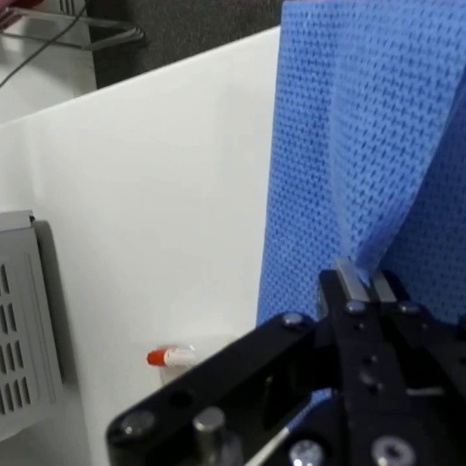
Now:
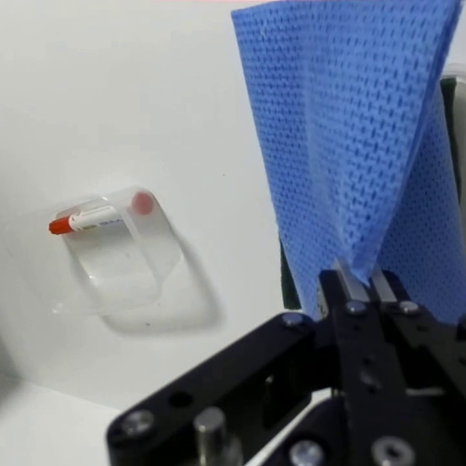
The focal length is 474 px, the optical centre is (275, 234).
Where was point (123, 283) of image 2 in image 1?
hidden
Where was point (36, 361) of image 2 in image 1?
out of view
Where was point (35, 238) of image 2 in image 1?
[135, 365]
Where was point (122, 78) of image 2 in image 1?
[237, 229]
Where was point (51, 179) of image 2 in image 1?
[160, 311]
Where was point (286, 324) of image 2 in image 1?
on the gripper
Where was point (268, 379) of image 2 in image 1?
on the gripper
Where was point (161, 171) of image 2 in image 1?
hidden
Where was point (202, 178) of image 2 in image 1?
hidden
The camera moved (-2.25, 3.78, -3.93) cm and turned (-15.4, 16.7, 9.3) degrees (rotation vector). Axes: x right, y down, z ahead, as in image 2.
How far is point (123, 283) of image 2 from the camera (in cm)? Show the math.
Match in image 1: hidden, so can't triangulate
Estimated depth ~ 50.9 cm
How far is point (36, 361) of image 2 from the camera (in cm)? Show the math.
Match in image 1: out of view, so can't triangulate
Estimated depth ~ 67.1 cm
